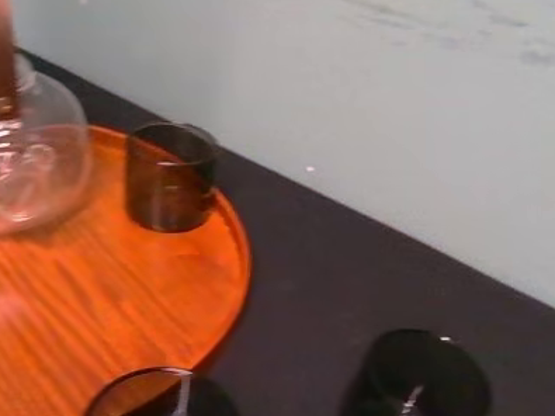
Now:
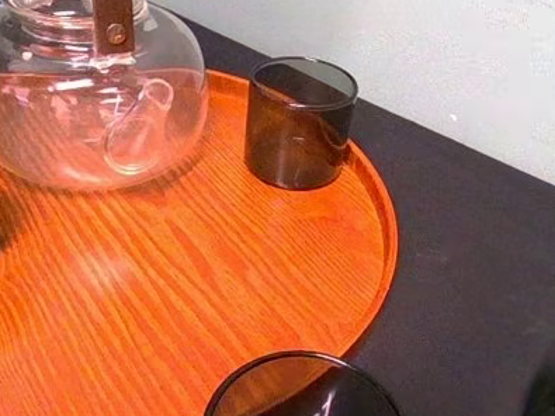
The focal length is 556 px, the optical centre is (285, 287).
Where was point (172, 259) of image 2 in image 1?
[56, 292]
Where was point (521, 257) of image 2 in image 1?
[355, 284]
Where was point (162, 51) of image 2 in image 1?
[48, 114]
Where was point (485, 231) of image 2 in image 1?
[328, 263]
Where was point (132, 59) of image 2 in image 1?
[19, 124]
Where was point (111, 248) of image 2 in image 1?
[2, 284]
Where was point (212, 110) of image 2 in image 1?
[98, 162]
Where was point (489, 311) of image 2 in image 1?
[324, 328]
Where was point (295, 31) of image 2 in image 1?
[175, 92]
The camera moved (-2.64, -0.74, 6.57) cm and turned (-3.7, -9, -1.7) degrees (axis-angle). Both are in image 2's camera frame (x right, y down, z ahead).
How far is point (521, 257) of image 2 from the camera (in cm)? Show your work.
In image 1: (355, 284)
Lens distortion: small
Corrected for the turn = (355, 284) rotated by (3.7, 9, 1.7) degrees = (447, 251)
Disparity in x = 447 - 521 = -74 px
Pixels from centre = 447 - 285 = 162 px
Depth = (focal length × move right - pixels from centre × move ahead) / disparity = (556 × (-2.64) - 162 × 6.57) / (-74) = (-1467.84 - 1064.34) / (-74) = -2532.18 / (-74) = 34.2 cm
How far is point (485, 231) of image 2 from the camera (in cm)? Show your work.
In image 1: (328, 263)
Lens distortion: small
Corrected for the turn = (328, 263) rotated by (3.7, 9, 1.7) degrees = (419, 228)
Disparity in x = 419 - 485 = -66 px
Pixels from centre = 419 - 285 = 134 px
Depth = (focal length × move right - pixels from centre × move ahead) / disparity = (556 × (-2.64) - 134 × 6.57) / (-66) = (-1467.84 - 880.38) / (-66) = -2348.22 / (-66) = 35.6 cm
